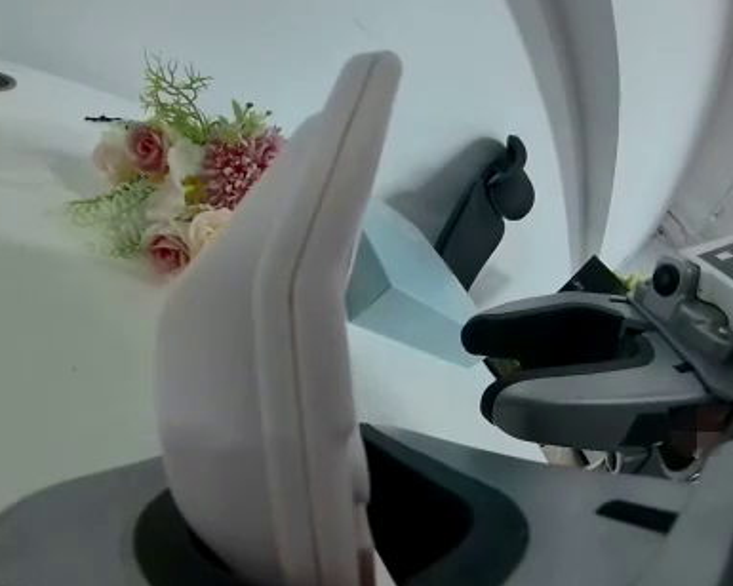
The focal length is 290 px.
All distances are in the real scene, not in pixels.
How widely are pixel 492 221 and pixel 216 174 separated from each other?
870mm

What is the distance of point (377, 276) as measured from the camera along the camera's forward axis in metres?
0.266

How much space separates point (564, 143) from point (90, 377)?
130.7 centimetres

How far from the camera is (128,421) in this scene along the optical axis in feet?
0.295

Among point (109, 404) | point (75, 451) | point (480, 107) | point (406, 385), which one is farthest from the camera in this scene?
point (480, 107)

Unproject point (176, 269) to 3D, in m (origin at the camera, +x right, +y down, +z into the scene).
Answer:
(-0.108, -0.013, 0.141)

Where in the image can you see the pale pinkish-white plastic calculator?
[284,371]

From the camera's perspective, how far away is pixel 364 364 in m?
0.242

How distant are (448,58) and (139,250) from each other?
0.652 metres

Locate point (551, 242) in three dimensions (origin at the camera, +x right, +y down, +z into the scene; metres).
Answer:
(1.063, -0.280, 1.528)

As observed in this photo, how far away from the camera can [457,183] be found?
2.620ft

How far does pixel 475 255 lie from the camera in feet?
2.956

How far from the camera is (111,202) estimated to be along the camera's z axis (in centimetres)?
12.8

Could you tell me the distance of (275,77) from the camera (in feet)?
1.231

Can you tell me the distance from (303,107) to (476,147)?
0.502 metres

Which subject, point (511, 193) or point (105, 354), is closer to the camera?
point (105, 354)

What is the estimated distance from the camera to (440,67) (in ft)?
1.631

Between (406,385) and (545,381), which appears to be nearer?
(545,381)
